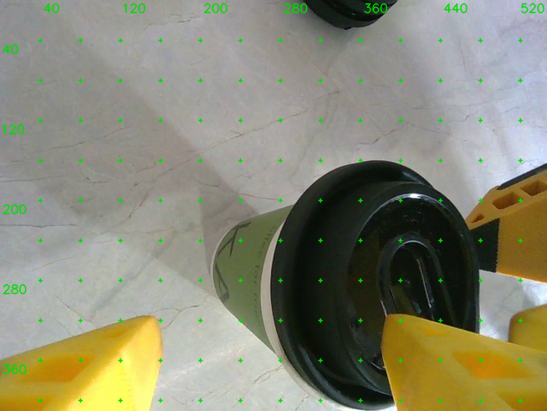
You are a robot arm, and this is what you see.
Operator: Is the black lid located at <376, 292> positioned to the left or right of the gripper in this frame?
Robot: right
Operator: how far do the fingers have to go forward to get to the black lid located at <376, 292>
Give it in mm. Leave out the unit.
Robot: 20
